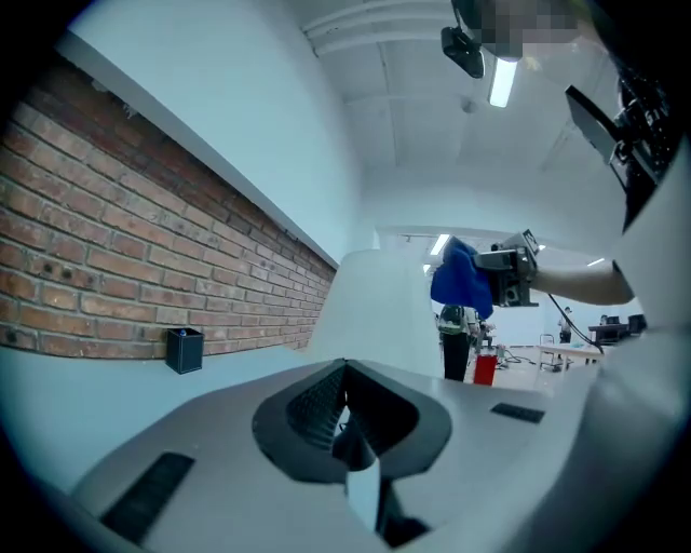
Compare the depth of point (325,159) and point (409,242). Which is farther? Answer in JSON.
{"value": "point (409,242)"}
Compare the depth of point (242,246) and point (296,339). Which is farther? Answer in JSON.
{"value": "point (296,339)"}
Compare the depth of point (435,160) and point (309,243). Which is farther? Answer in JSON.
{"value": "point (435,160)"}
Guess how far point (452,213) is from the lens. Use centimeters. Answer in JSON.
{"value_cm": 175.2}
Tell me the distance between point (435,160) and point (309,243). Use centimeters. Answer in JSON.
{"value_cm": 239.8}
